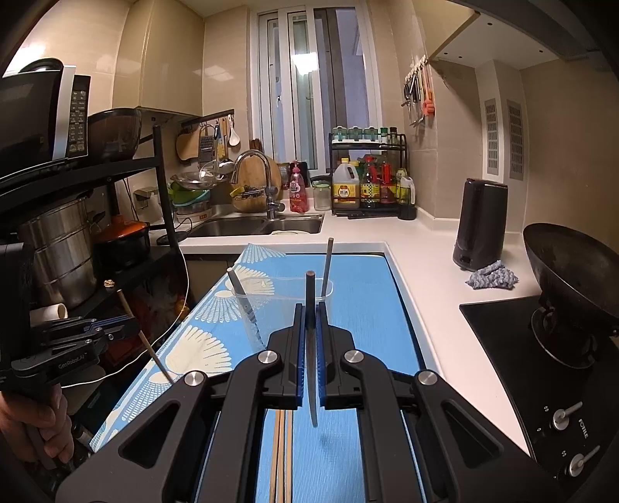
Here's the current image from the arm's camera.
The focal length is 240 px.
Q1. What's the 3D distance the black shelf rack located at (x=163, y=193) to the black kettle located at (x=480, y=224)?
1. 66.7 cm 2. 102.6 cm
A1. 2.

Q2. What is the depth value of the black shelf rack located at (x=163, y=193)?
1. 75.5 cm 2. 144.4 cm
A2. 1.

Q3. closest to cam between the spot at (x=199, y=85) and the black kettle located at (x=480, y=224)?
1. the spot at (x=199, y=85) 2. the black kettle located at (x=480, y=224)
A3. 2.

Q4. How much is the distance from the spot at (x=421, y=264) to the spot at (x=348, y=252)?
1. 16.6 cm 2. 10.5 cm 3. 26.3 cm
A4. 3.

Q5. Between the spot at (x=500, y=294) and the spot at (x=322, y=425), what's the distance?
1. 31.3 cm 2. 107.2 cm 3. 47.1 cm 4. 71.1 cm
A5. 3.

Q6. The spot at (x=322, y=425) closer than the spot at (x=500, y=294)?
1. No 2. Yes
A6. 2.

